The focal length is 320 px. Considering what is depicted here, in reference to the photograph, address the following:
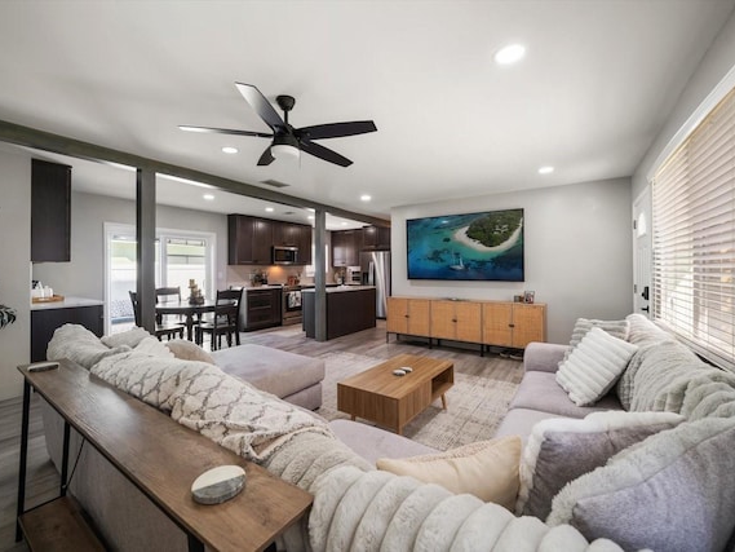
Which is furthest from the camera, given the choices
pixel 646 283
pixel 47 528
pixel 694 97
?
pixel 646 283

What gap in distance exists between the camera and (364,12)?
58.8 inches

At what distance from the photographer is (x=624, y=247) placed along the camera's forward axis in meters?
4.13

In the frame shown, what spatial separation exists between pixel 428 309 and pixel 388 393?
300 centimetres

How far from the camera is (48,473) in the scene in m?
1.98

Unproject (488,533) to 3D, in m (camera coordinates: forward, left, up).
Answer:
(0.53, -0.20, -0.42)

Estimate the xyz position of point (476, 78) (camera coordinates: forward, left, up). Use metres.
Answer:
(2.00, -0.67, 1.23)

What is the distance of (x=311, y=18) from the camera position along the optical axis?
1.54 m

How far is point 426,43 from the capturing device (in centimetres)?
170

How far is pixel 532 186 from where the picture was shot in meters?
4.59

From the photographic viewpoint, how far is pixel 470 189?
472 centimetres

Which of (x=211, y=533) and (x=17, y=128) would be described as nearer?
(x=211, y=533)

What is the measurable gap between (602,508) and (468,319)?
437 cm

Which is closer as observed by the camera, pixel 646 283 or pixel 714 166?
pixel 714 166

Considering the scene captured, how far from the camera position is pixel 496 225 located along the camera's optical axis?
4880mm

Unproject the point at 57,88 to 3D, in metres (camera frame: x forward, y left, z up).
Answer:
(2.10, 2.03, 1.23)

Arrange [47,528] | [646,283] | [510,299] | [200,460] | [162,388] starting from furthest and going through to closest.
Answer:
1. [510,299]
2. [646,283]
3. [47,528]
4. [162,388]
5. [200,460]

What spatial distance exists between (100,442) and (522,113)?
299 cm

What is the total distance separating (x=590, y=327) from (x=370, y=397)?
171 centimetres

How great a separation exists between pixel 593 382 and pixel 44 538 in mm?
2774

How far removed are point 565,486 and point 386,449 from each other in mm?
907

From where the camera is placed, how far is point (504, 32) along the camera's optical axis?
1.62 meters

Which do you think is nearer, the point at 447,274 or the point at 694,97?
the point at 694,97
